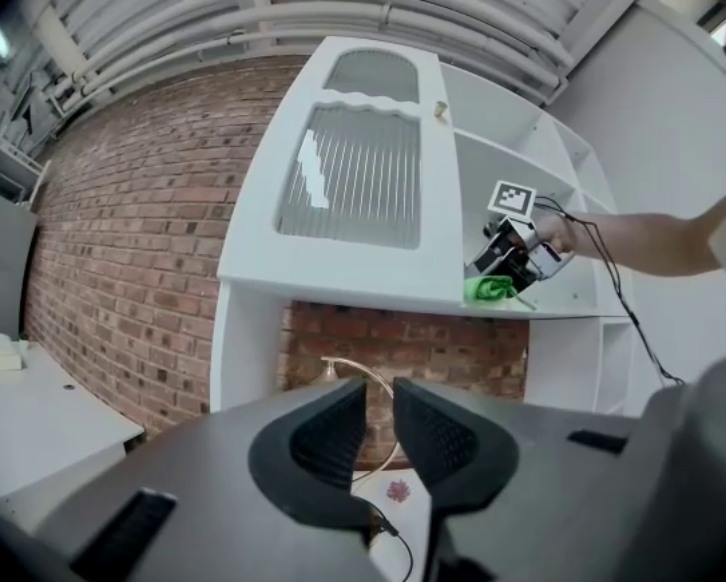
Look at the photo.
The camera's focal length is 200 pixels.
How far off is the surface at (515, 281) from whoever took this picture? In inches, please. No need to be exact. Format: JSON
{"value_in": 11}
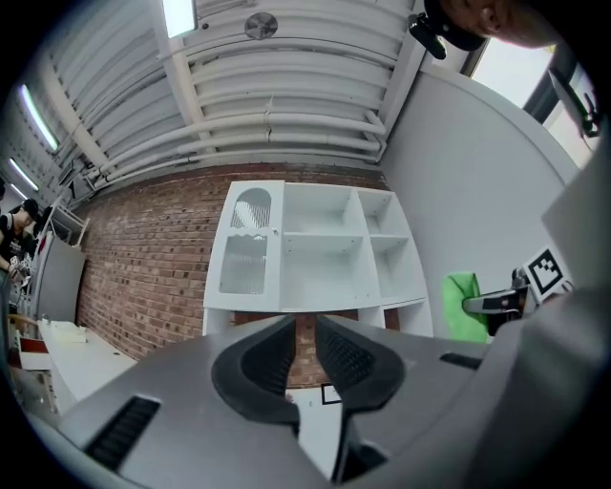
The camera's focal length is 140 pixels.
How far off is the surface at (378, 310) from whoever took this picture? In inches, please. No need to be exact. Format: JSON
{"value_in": 21}
